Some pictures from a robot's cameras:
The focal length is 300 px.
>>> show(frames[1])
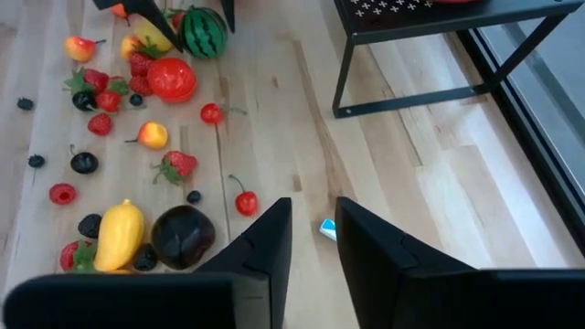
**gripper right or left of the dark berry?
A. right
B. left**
A.

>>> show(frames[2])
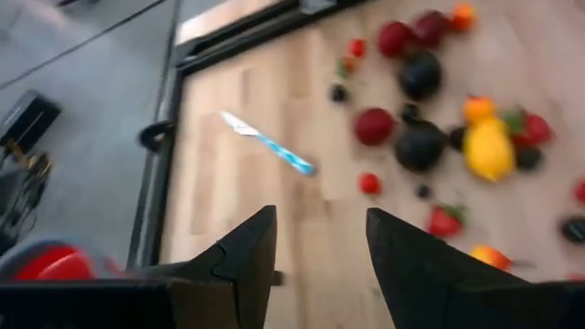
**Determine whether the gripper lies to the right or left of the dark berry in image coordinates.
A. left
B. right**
A.

